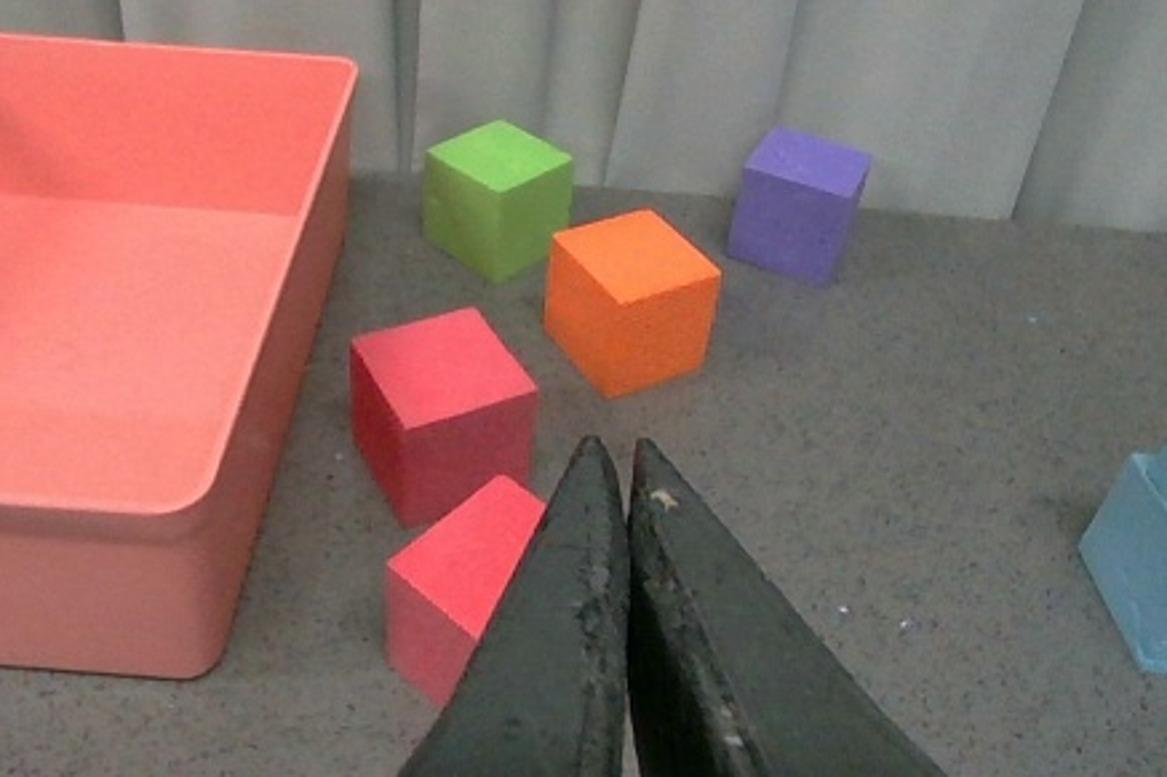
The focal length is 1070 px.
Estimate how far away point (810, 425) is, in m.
0.517
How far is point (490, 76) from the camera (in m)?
0.652
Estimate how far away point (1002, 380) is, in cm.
55.8
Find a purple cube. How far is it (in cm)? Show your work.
Pixel: (799, 198)
Edge pixels: (775, 271), (817, 136)
Size in the image = √((817 − 775)² + (271 − 136)²) = 141 px
Physical size ≈ 8.3 cm
Distance = focal length × physical size / size in the image = 1070 × 8.3 / 141 = 63.0 cm
